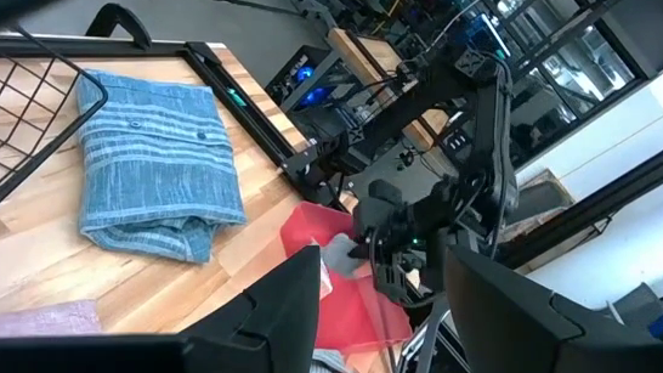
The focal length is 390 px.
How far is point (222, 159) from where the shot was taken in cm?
61.7

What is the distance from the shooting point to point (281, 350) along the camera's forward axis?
0.215 feet

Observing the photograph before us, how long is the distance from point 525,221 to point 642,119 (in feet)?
8.308

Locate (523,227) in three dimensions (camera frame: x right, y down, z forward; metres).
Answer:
(1.137, 0.244, 2.260)

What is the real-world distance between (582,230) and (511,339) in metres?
0.724

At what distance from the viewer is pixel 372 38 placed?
8.135 ft

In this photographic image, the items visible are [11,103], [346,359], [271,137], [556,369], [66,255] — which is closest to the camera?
[556,369]

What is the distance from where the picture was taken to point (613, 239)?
141.22 inches

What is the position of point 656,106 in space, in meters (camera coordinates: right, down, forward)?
(3.141, -0.776, 3.631)

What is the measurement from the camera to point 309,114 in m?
2.597

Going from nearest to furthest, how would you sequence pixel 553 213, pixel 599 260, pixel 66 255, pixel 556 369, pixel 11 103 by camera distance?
pixel 556 369 < pixel 66 255 < pixel 11 103 < pixel 553 213 < pixel 599 260

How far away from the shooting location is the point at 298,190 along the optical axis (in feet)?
2.692

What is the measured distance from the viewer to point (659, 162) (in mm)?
596

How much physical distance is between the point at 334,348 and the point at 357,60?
1606 millimetres

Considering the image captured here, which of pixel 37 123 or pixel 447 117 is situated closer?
pixel 37 123

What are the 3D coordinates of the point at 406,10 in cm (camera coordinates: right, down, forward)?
(74.3, -174.2, 389.0)

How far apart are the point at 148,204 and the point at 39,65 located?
269 millimetres

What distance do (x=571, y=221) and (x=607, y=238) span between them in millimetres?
3723

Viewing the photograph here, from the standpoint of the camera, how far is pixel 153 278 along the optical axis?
0.482 meters

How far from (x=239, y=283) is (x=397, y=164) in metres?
2.948

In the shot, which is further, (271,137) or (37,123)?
(271,137)

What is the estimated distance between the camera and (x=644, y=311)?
3280 mm

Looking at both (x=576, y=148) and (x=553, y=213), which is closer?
(x=553, y=213)
